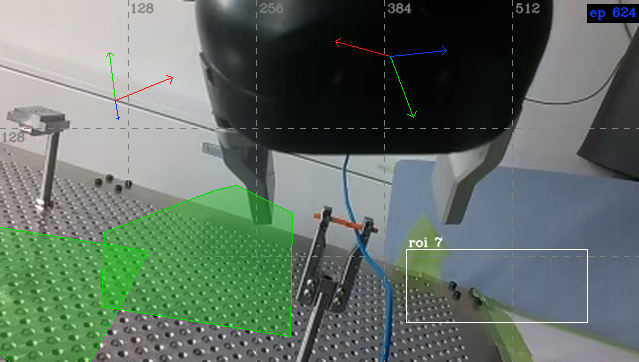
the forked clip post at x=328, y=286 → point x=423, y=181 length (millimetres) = 806
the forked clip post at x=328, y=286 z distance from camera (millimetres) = 304
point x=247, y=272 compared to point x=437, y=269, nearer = point x=247, y=272
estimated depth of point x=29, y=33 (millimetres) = 1344
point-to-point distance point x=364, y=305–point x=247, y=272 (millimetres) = 145
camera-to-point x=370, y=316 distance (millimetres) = 547
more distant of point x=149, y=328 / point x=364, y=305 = point x=364, y=305
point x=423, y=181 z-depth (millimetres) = 1074
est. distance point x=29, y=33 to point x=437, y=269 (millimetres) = 1280
